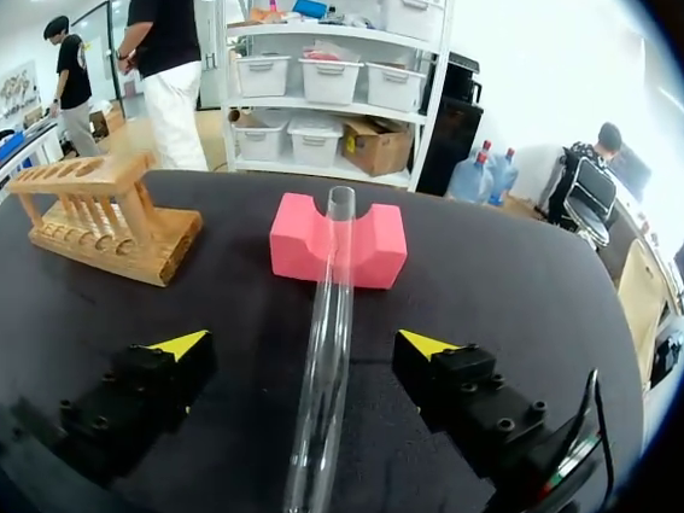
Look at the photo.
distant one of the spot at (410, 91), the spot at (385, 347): the spot at (410, 91)
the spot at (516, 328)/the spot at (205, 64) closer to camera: the spot at (516, 328)
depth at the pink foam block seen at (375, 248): 14.4 centimeters
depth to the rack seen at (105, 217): 15.4 centimeters
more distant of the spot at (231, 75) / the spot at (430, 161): the spot at (430, 161)
